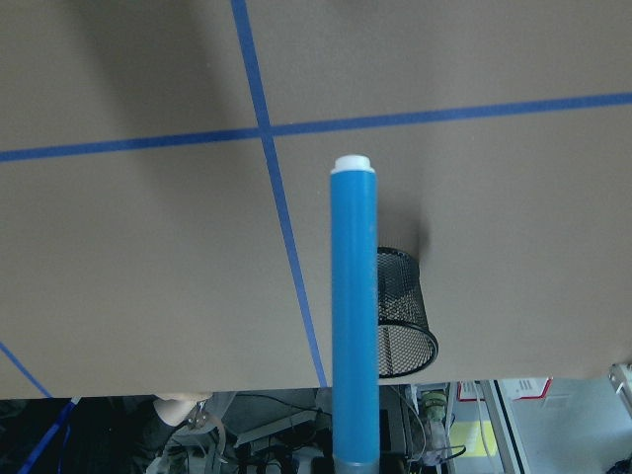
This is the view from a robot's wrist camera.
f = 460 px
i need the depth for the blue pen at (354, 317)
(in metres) 0.128 metres
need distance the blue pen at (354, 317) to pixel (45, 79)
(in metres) 0.339 metres
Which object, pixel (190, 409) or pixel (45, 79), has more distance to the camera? pixel (190, 409)
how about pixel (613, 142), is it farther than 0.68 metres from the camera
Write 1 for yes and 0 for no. 0
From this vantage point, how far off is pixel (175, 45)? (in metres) 0.327 metres
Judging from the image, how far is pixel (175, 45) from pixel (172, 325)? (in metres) 0.338 metres
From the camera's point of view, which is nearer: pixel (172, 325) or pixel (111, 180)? pixel (111, 180)
